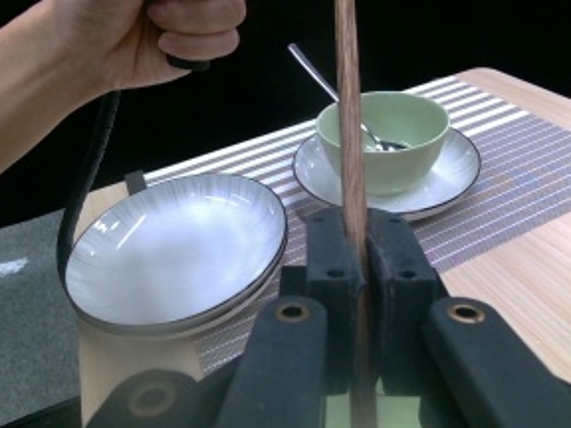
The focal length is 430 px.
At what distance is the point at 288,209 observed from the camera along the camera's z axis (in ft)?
1.406

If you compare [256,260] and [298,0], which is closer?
[256,260]

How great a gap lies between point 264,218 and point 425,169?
151 mm

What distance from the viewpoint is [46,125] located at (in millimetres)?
265

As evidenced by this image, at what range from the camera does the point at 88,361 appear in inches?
12.69

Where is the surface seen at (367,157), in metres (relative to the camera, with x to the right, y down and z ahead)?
(0.069, -0.047, 0.357)

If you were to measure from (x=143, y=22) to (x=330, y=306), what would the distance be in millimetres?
216

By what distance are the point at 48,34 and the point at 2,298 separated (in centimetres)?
139.3

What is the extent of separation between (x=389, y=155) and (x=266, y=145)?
216mm

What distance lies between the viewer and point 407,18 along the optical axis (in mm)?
1557

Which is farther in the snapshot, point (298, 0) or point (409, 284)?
point (298, 0)

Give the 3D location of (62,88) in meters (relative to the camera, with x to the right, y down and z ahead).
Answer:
(-0.124, -0.070, 0.249)

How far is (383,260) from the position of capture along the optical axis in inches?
3.21

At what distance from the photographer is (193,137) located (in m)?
1.432

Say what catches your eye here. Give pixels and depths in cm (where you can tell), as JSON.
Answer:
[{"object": "spoon", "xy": [312, 68]}, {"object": "cup", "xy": [381, 127], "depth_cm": 44.6}, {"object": "chopstick", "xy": [349, 129]}]

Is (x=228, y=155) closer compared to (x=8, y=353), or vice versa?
(x=228, y=155)

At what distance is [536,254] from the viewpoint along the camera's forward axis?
1.095ft

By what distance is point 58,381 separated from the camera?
1095 mm
